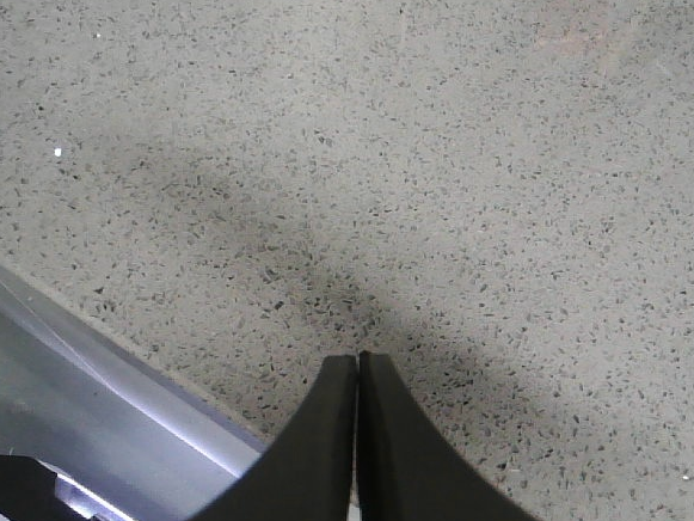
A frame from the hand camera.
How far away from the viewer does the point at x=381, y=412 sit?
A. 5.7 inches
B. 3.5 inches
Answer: B. 3.5 inches
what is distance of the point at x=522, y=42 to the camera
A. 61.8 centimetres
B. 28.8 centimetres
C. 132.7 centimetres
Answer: B. 28.8 centimetres
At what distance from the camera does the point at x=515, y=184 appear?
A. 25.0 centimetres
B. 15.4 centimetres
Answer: A. 25.0 centimetres
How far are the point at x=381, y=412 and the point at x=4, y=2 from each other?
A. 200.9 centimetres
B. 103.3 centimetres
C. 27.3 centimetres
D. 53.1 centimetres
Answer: C. 27.3 centimetres
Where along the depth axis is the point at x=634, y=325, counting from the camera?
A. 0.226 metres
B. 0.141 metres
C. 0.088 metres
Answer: A. 0.226 metres
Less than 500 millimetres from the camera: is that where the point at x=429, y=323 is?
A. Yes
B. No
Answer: A. Yes
